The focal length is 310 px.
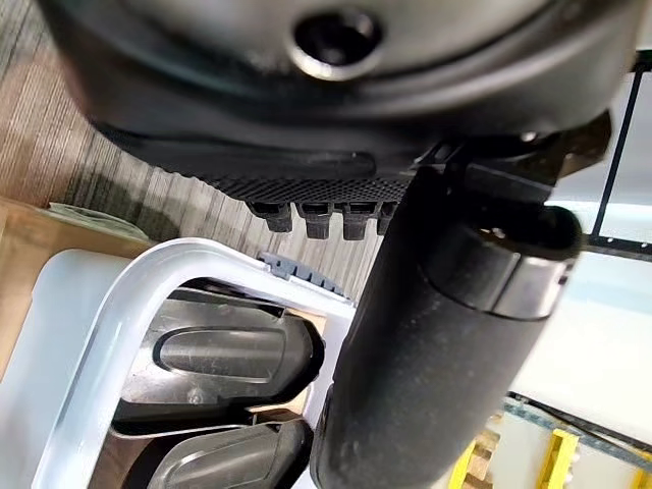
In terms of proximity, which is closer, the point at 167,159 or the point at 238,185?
the point at 167,159

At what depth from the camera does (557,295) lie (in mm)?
62

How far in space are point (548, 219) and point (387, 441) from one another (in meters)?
0.065

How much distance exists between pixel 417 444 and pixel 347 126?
0.077m

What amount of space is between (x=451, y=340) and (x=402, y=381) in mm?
16

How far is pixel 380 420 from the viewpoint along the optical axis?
7.7 cm

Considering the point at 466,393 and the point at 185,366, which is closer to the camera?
the point at 466,393

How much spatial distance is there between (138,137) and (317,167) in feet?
0.106

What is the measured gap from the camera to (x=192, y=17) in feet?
0.131

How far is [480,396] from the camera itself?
7.2cm

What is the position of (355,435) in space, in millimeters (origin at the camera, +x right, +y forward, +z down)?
(4, 81, 46)

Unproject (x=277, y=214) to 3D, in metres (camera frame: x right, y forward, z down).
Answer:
(-0.027, 0.129, -0.019)

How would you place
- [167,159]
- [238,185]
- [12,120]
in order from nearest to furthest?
[167,159]
[238,185]
[12,120]

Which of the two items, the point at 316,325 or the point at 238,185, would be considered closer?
the point at 238,185

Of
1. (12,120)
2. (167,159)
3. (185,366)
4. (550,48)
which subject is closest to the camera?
(550,48)

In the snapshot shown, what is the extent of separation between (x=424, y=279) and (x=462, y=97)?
0.032 metres

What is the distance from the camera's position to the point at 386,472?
0.085 meters

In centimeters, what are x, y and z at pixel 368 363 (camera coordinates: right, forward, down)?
(0.7, 7.5, 2.5)

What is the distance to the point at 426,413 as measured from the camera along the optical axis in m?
0.074

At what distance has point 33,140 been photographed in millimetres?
450

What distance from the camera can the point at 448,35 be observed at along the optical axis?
0.041 metres

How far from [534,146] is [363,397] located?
6.6cm

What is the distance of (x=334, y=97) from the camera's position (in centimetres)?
4.7
